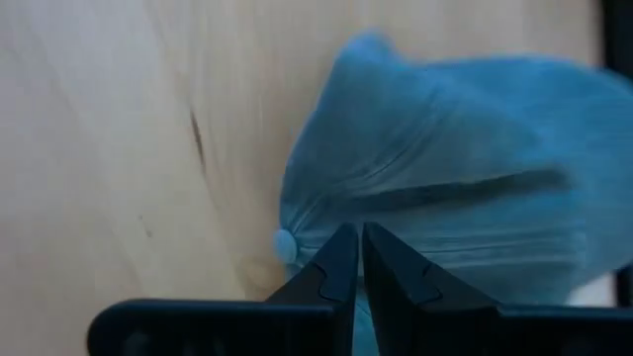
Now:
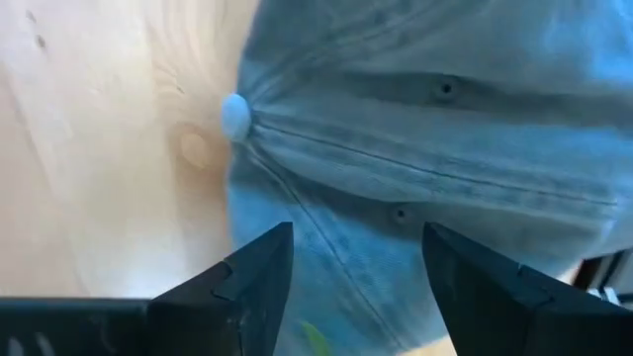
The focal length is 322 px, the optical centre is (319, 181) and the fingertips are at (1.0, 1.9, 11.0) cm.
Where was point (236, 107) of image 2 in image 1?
[284, 238]
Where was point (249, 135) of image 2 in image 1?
[297, 256]
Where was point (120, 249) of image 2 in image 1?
out of view
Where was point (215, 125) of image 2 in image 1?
[269, 254]
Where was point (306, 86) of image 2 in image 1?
[328, 213]
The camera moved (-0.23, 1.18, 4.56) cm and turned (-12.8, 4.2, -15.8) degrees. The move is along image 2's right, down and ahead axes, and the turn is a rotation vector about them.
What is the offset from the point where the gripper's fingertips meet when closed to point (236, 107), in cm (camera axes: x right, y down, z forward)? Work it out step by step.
In image 1: (284, 238)
Lens distortion: small
Without the rotation = (284, 238) rotated by (12.8, -4.2, 15.8) degrees = (256, 152)
Parallax in y = 152 - 107 = 45 px
Pixels from centre = 152 - 181 = -29 px
Depth = (focal length * move down - pixels from centre * move ahead) / parallax = (322 * 1.18 - (-29) * 4.56) / 45 = (379.96 - (-132.24)) / 45 = 512.2 / 45 = 11.4 cm
Right of the camera = (x - centre x) * depth / focal length = (236 - 319) * 11.4 / 322 = -2.9 cm
Down from the camera = (y - centre y) * depth / focal length = (107 - 181) * 11.4 / 322 = -2.6 cm
From the fingertips = (right, down, depth) - fingertips = (-2.9, -2.6, 11.4) - (1.0, 1.9, 11.0) = (-3.9, -4.5, 0.4) cm
Would closing now pinch that exact spot? no
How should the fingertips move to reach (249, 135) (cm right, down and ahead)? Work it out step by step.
In image 1: (297, 256)
Lens distortion: small
Without the rotation = (297, 256) rotated by (12.8, -4.2, 15.8) degrees = (265, 172)
Parallax in y = 172 - 135 = 37 px
Pixels from centre = 172 - 181 = -9 px
Depth = (focal length * move down - pixels from centre * move ahead) / parallax = (322 * 1.18 - (-9) * 4.56) / 37 = (379.96 - (-41.04)) / 37 = 421 / 37 = 11.4 cm
Right of the camera = (x - centre x) * depth / focal length = (249 - 319) * 11.4 / 322 = -2.5 cm
Down from the camera = (y - centre y) * depth / focal length = (135 - 181) * 11.4 / 322 = -1.6 cm
From the fingertips = (right, down, depth) - fingertips = (-2.5, -1.6, 11.4) - (1.0, 1.9, 11.0) = (-3.5, -3.5, 0.4) cm
Would closing now pinch that exact spot? no
